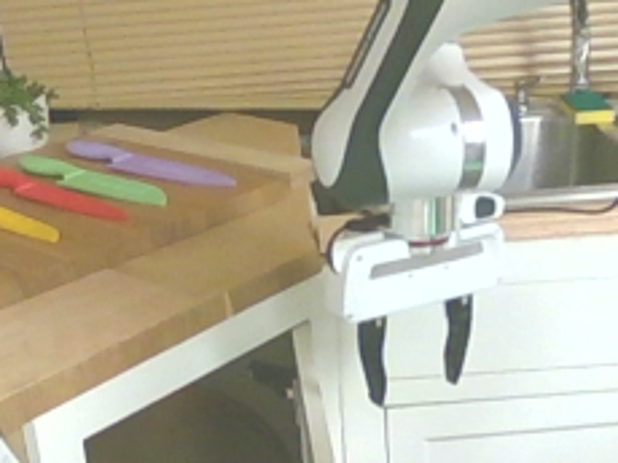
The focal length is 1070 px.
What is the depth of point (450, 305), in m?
1.081
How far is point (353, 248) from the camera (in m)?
0.984
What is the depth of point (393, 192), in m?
0.885
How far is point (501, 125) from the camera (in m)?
0.887
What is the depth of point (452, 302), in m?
1.076
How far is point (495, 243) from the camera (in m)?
1.068
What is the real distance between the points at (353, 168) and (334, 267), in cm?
15.9
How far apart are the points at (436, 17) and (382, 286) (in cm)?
32.1
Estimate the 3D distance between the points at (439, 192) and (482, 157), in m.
0.047
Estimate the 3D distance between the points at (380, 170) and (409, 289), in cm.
19.7
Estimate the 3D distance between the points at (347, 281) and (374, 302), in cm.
4.0
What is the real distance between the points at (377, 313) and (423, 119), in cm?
22.7
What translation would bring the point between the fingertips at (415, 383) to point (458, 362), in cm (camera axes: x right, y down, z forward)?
4.5, -2.1, 0.8
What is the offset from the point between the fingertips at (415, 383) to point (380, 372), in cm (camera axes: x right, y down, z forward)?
-3.9, -1.5, -4.3
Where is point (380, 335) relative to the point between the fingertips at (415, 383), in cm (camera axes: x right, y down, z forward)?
-4.0, -5.3, -5.5
